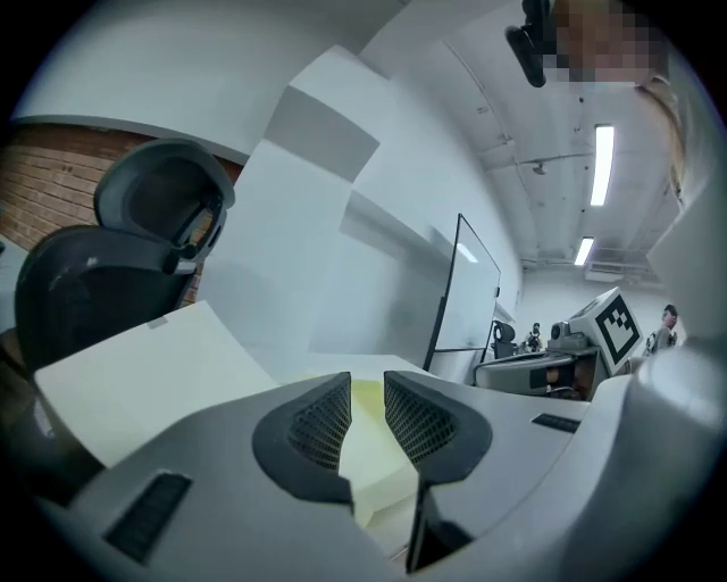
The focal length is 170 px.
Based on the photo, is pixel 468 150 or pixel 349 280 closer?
pixel 349 280

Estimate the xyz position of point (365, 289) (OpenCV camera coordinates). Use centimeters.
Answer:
(0.5, 0.0, 95.2)

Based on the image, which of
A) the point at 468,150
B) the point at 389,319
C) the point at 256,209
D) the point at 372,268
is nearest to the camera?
the point at 256,209

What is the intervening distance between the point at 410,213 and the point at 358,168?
1.385ft

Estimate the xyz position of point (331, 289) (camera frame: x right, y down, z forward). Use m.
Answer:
(-0.164, 0.000, 0.835)

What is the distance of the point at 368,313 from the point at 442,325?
438mm

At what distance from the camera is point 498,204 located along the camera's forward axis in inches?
79.80

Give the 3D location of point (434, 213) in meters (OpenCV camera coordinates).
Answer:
(0.472, -0.513, 1.049)

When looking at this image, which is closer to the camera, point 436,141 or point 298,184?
point 298,184

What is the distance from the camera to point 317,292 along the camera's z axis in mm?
626

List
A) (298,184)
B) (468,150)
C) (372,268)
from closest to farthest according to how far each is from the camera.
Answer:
(298,184) → (372,268) → (468,150)

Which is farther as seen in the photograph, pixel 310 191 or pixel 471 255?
pixel 471 255

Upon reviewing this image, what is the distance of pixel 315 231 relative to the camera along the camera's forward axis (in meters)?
0.595

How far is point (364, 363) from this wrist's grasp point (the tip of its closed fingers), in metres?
0.611

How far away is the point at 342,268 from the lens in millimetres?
860

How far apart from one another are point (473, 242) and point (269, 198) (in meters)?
1.265

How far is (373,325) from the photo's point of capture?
3.316 ft

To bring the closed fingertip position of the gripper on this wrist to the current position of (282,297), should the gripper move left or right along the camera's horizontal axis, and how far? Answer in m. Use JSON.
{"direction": "left", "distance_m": 0.289}

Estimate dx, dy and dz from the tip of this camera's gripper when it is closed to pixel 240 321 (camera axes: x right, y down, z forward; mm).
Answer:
(-408, 49, 367)

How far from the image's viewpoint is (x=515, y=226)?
2.549 metres

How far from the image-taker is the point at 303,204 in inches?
21.90

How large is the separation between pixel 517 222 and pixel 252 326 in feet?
12.988

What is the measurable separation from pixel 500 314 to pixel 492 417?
3.555 metres

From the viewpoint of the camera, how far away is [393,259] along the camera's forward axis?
1051 millimetres

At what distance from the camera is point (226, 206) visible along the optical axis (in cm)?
27.3

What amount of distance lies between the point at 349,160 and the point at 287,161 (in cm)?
23.2

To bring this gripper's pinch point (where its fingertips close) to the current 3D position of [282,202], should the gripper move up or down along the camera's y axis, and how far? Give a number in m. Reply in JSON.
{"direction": "up", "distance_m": 0.348}
